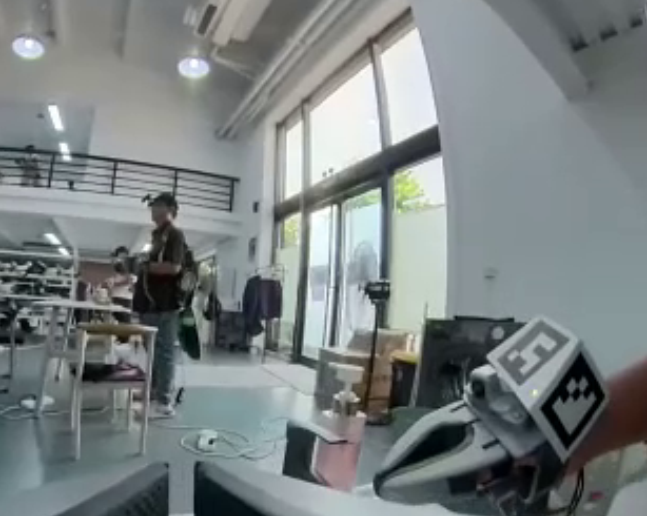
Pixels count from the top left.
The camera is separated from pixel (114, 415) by 157 centimetres.
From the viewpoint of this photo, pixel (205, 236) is 673 centimetres away.
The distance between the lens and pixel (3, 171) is 419 centimetres.
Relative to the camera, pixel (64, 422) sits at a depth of 133 centimetres.
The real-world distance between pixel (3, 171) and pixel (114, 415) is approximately 624 centimetres.
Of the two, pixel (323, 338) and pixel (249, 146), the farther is pixel (249, 146).
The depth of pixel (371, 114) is 460 centimetres.
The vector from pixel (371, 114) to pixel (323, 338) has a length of 321 centimetres.
